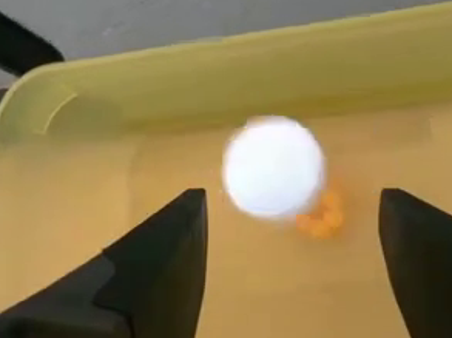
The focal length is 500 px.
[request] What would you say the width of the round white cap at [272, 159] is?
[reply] 2.6 cm
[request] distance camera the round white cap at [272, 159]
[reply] 12.3 cm
